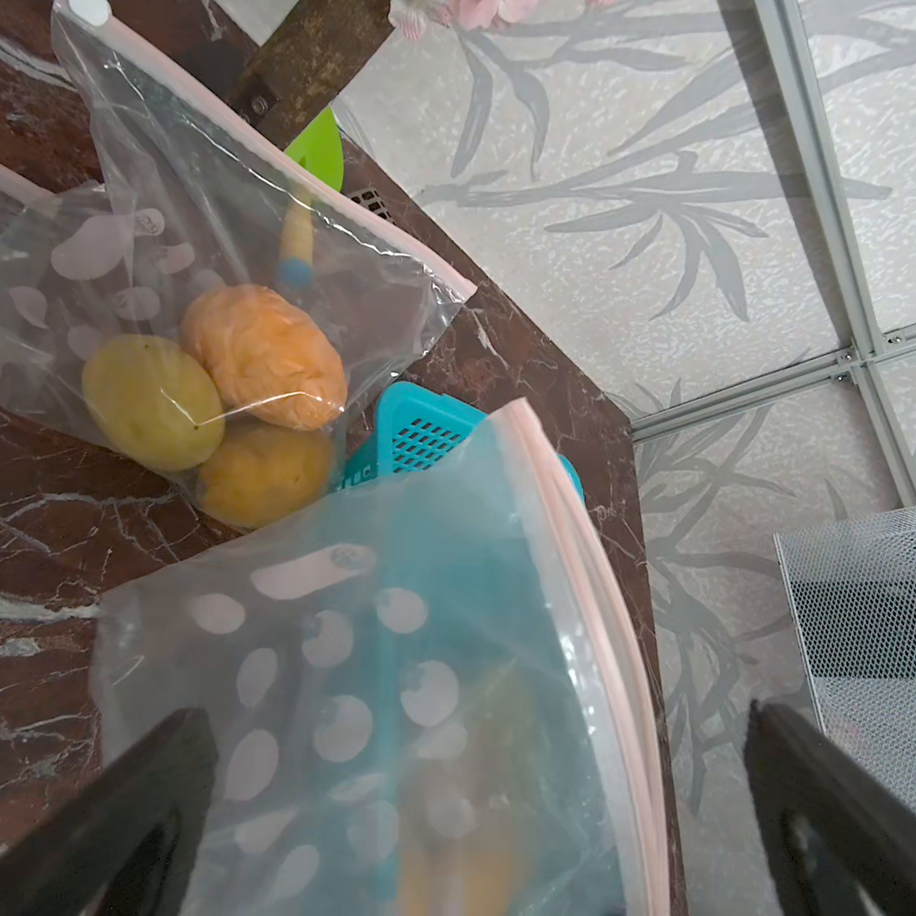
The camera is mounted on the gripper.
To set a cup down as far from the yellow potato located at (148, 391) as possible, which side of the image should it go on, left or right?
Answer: right
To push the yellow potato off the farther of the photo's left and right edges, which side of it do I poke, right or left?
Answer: left
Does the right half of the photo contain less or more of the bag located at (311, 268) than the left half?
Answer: less
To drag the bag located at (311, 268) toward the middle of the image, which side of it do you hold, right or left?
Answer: right
